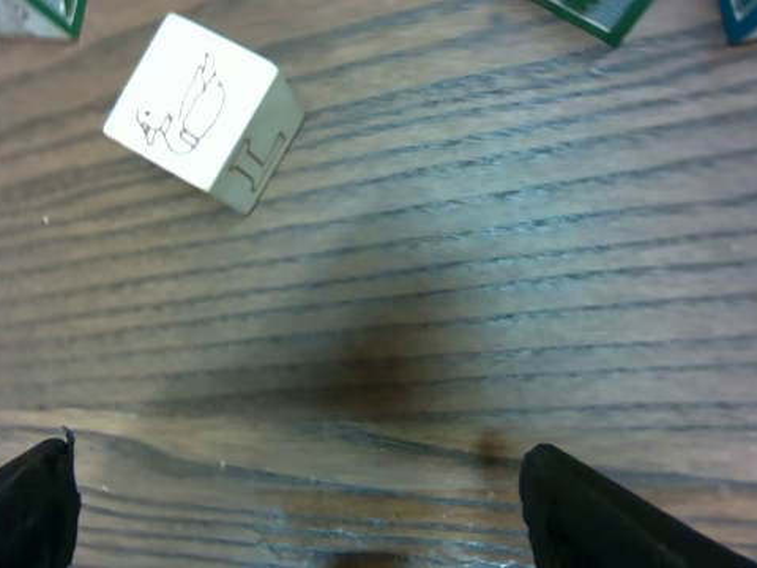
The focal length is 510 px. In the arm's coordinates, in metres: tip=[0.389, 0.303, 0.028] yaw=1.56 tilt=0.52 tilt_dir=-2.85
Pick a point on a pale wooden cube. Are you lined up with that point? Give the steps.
Pale wooden cube: pixel (207, 115)
Spot straight below the gripper: (334, 428)
Gap right in the image ≈ -0.025 m
Gap up in the image ≈ 0.071 m
Image right, in the arm's axes = (cos(yaw), sin(yaw)) = (cos(1.56), sin(1.56)) = (0.011, 1.000)
Image up, in the arm's axes = (-sin(yaw), cos(yaw)) = (-1.000, 0.011)
Move = gap right * image right + gap up * image up = -0.025 * (0.011, 1.000) + 0.071 * (-1.000, 0.011) = (-0.071, -0.024) m
Goal = tip + move = (0.389, 0.303) + (-0.071, -0.024) = (0.318, 0.279) m
Distance to move = sqrt((-0.071)^2 + (-0.024)^2) = 0.075 m
Lined up (within 0.02 m)? 0.075 >= 0.02, so no
